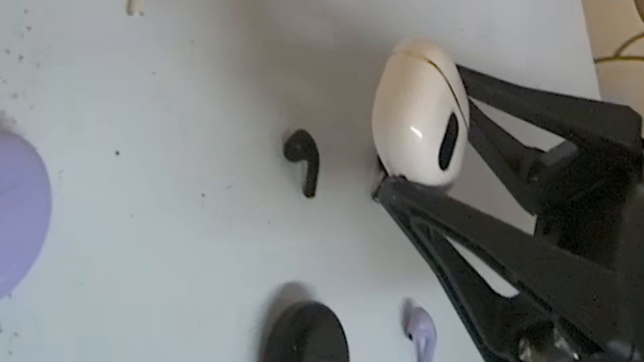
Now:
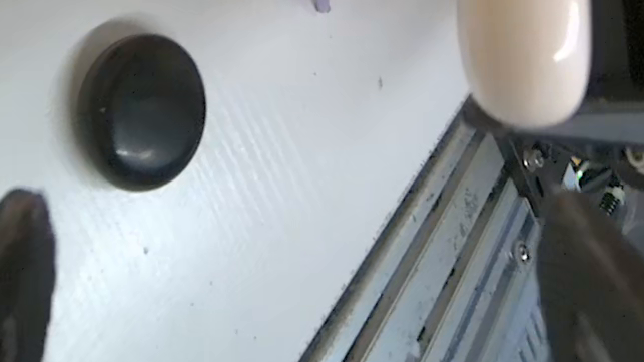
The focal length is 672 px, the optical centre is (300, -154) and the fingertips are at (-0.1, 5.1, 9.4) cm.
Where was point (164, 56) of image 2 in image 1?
[332, 328]
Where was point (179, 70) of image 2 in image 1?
[342, 351]
